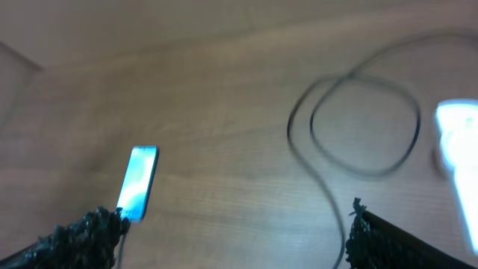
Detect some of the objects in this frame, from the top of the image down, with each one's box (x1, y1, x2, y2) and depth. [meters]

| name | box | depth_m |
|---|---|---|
| black cable | [287, 28, 478, 268] | 0.473 |
| white glowing device | [435, 99, 478, 256] | 0.360 |
| smartphone | [117, 146, 159, 222] | 0.517 |

